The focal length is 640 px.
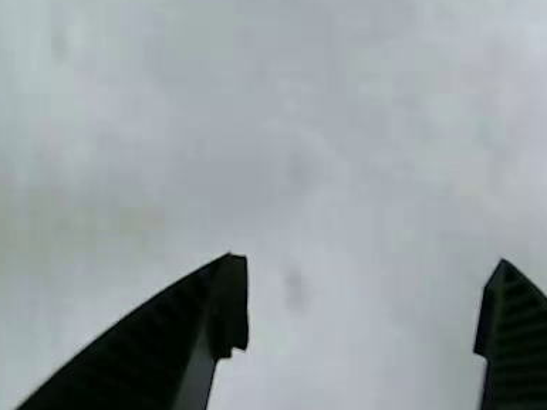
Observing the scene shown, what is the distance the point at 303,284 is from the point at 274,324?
0.049ft

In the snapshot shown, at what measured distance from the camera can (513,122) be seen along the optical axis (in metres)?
0.186

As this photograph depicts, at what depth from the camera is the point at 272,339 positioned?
19.5 cm

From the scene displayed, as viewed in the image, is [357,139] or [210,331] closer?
[210,331]

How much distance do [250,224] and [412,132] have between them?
5.6cm

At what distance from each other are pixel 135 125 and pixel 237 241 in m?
0.048

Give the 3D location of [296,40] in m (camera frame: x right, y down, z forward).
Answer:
(0.007, -0.050, 0.194)

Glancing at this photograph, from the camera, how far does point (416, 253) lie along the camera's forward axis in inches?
7.48

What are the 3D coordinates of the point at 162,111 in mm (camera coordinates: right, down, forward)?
(-34, -29, 199)

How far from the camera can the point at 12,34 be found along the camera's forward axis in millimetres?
204

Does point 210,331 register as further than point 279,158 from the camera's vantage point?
No

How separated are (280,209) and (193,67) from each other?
0.169ft

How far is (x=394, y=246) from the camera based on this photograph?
0.626 feet

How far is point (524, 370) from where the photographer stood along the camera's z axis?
97mm

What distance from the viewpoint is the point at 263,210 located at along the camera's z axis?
0.195 meters

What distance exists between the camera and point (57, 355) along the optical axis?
203mm

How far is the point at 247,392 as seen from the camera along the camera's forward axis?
196 mm

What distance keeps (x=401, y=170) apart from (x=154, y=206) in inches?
3.00

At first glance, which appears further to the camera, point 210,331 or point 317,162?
point 317,162

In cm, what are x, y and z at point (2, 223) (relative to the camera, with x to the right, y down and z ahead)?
(-8.6, 0.6, 20.5)

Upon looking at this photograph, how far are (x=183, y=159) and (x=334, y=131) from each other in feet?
0.155
